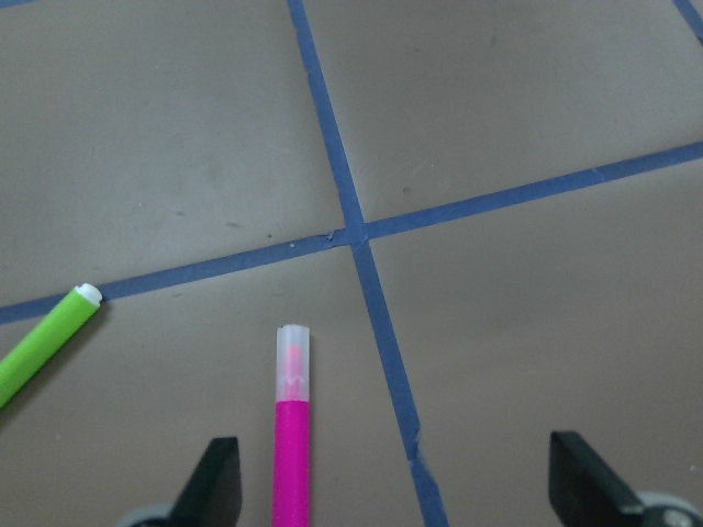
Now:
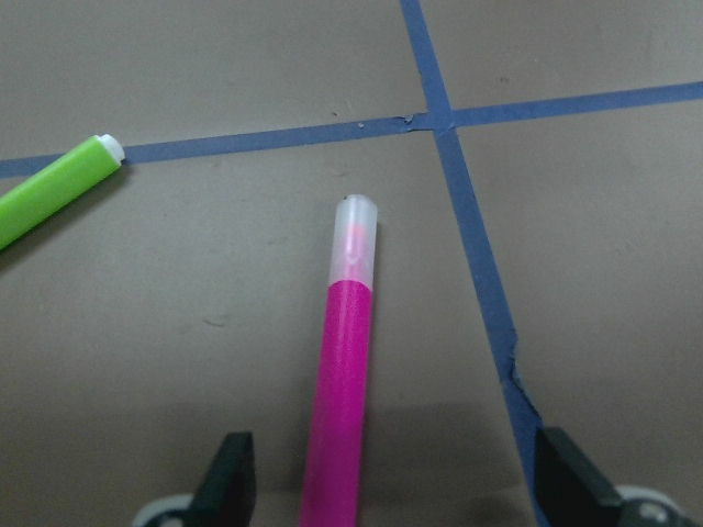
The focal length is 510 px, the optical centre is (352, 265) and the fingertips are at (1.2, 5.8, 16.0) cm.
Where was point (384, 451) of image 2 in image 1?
out of view
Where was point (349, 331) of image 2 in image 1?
[293, 442]
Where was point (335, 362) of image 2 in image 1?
[285, 470]
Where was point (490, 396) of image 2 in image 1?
[401, 474]
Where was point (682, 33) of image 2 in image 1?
[554, 125]
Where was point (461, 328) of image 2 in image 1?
[379, 422]
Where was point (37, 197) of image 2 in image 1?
[33, 351]
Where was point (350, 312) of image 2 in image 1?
[293, 426]
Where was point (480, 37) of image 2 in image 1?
[386, 145]
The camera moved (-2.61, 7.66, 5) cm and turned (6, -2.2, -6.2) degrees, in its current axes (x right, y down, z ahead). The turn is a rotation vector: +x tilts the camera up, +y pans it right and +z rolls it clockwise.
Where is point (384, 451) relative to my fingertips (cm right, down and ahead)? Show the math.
Match in image 1: out of view, so can't triangulate
Depth by eye ≈ 16.0 cm
Right of the camera = (x − centre x) × depth / focal length = (384 − 352) × 16.0 / 510 = 1.0 cm
Down from the camera = (y − centre y) × depth / focal length = (451 − 265) × 16.0 / 510 = 5.8 cm
From the fingertips = (right, down, depth) − fingertips = (1.0, 5.8, 16.0) − (1.2, 5.8, 16.0) = (-0.2, 0.0, 0.0) cm
Between the fingers? yes
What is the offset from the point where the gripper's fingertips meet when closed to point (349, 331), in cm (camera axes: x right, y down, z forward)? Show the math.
Match in image 1: (293, 442)
Lens distortion: small
Corrected for the turn = (293, 442) rotated by (-6, 2.2, 6.2) degrees = (288, 496)
Parallax in y = 496 − 331 = 165 px
Pixels from centre = 496 − 265 = 231 px
Depth = (focal length × move down − pixels from centre × move ahead) / parallax = (510 × 7.66 − 231 × 5) / 165 = (3906.6 − 1155) / 165 = 2751.6 / 165 = 16.7 cm
Right of the camera = (x − centre x) × depth / focal length = (349 − 352) × 16.7 / 510 = -0.1 cm
Down from the camera = (y − centre y) × depth / focal length = (331 − 265) × 16.7 / 510 = 2.2 cm
From the fingertips = (right, down, depth) − fingertips = (-0.1, 2.2, 16.7) − (1.2, 5.8, 16.0) = (-1.3, -3.6, 0.7) cm
Between the fingers? no
